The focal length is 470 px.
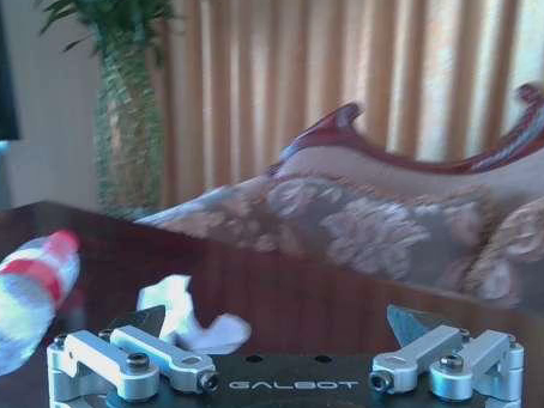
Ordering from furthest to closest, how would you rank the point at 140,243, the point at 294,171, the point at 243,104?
the point at 243,104
the point at 294,171
the point at 140,243

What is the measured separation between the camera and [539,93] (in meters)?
1.417

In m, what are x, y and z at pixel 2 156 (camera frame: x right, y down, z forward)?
(-1.452, -0.260, 2.465)

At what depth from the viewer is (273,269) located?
0.523 m

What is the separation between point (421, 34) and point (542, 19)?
45.0 cm

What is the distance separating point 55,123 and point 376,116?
181.9 centimetres

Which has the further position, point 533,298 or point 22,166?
point 22,166

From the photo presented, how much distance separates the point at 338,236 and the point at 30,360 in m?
1.191

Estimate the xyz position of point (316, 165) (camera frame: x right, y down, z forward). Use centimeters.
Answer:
(16.1, -13.9, 170.3)

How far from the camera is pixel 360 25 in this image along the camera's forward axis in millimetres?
2151

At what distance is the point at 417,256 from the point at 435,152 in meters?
0.852

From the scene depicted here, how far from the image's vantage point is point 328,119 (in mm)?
1751

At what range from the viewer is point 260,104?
8.246ft

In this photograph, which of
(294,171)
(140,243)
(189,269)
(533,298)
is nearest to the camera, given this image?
(189,269)

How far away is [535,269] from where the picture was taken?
1198 millimetres

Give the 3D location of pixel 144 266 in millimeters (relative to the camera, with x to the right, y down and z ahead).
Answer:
(-146, 71, 530)

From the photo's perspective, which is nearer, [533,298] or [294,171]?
[533,298]

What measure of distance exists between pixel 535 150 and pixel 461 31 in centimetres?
73.7

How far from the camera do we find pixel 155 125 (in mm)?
2120

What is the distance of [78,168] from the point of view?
2.860 m

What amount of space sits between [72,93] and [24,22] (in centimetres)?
46.0

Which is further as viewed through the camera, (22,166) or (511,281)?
(22,166)

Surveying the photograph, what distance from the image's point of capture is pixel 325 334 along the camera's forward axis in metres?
0.398
